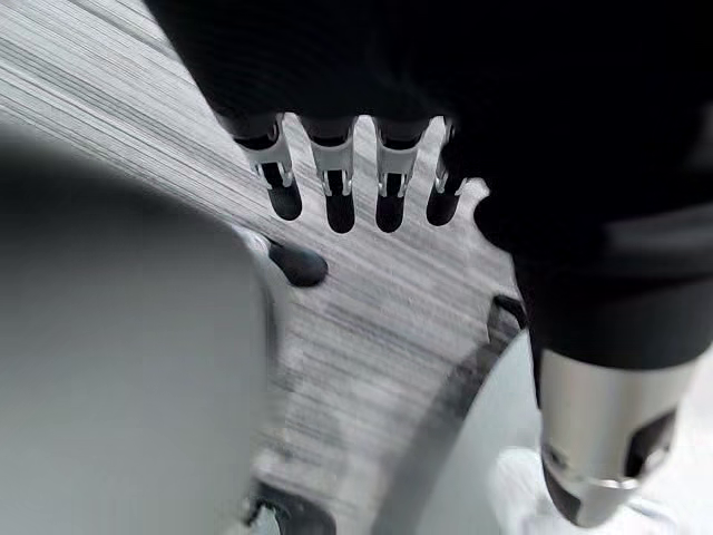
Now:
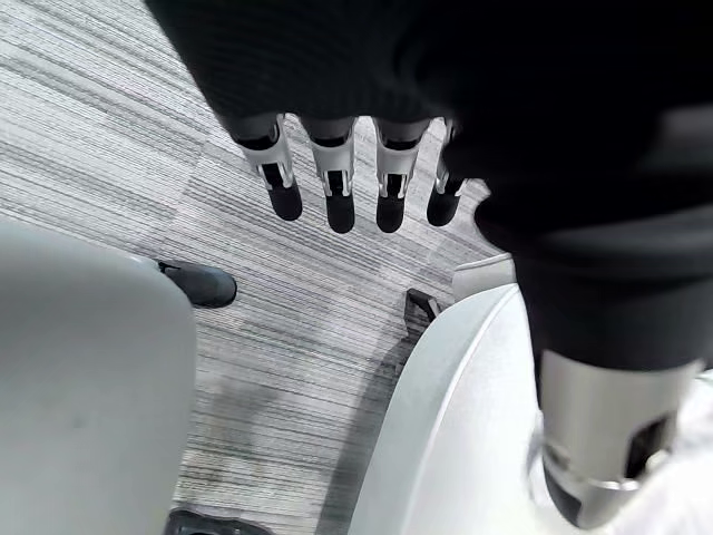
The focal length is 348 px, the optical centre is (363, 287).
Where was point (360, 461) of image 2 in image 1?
[426, 465]
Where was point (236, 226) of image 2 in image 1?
hidden
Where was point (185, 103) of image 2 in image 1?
hidden
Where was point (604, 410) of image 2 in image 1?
on the gripper
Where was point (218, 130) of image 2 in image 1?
hidden
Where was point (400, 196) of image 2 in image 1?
on the gripper
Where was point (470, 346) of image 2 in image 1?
hidden
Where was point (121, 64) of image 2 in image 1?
hidden
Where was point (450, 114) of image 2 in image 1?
on the gripper
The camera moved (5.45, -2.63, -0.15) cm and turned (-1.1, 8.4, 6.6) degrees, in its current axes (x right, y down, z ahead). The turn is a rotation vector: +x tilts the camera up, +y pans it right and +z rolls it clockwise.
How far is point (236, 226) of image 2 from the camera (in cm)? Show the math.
Match in image 1: hidden, so can't triangulate
Estimated depth ≈ 55.0 cm
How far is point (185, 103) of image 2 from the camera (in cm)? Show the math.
Match in image 1: hidden, so can't triangulate
Estimated depth ≈ 53.3 cm
